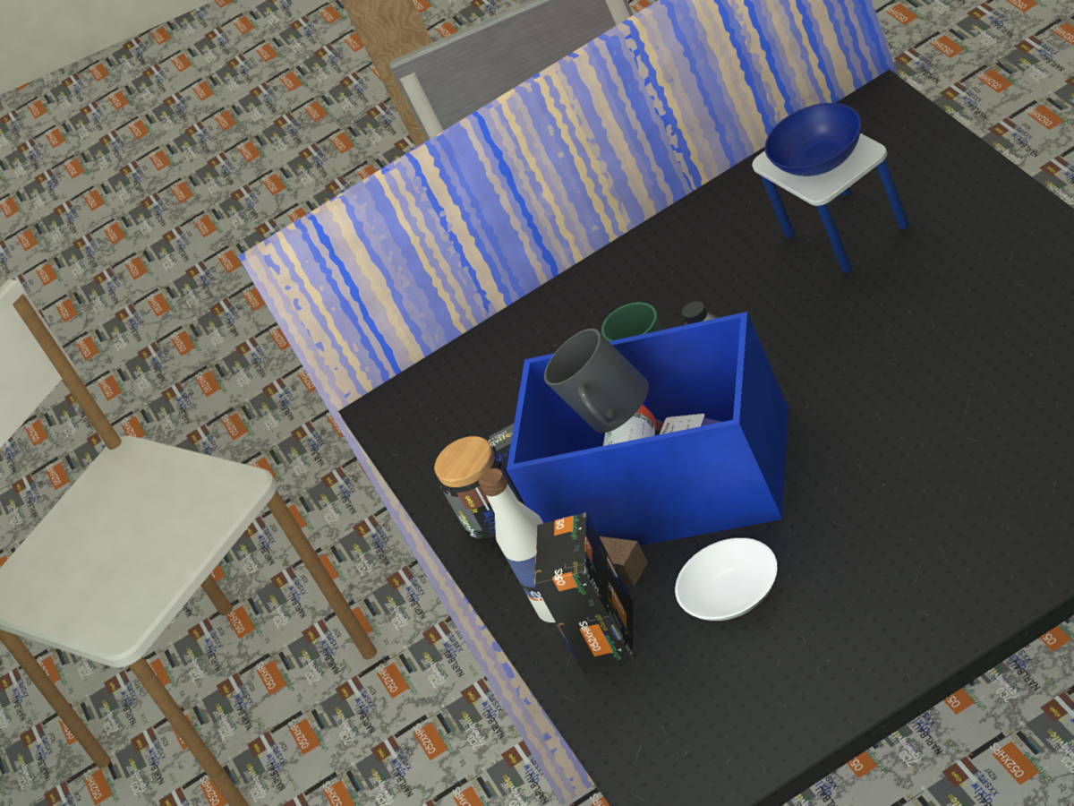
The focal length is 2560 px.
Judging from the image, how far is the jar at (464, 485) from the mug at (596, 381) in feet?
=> 0.8 feet or so.
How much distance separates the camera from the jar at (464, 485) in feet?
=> It's about 10.7 feet away.
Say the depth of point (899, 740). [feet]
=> Approximately 13.3 feet.
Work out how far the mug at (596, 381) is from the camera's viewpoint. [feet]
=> Close to 10.3 feet.
